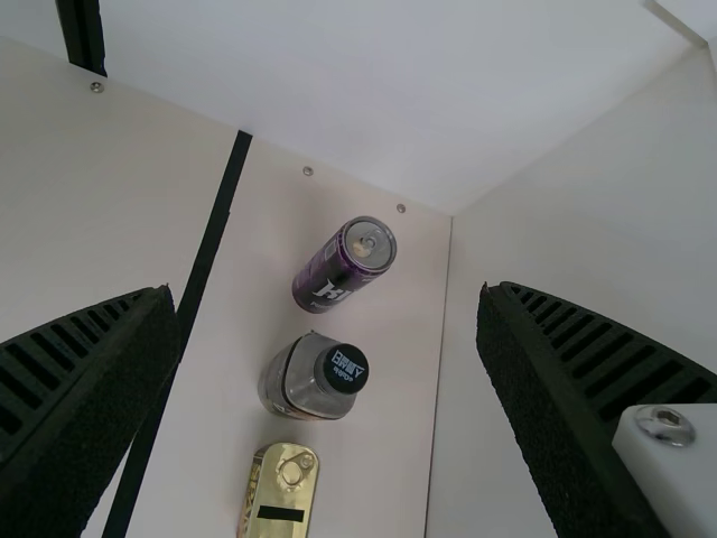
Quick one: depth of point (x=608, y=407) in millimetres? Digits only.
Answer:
70
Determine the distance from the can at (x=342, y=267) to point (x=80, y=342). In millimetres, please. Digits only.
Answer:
315
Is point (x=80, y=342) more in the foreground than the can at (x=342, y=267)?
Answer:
Yes.
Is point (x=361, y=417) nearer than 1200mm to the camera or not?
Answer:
Yes.
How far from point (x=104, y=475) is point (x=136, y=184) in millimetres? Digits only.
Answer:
463
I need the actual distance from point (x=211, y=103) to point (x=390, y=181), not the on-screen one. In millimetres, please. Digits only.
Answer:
244
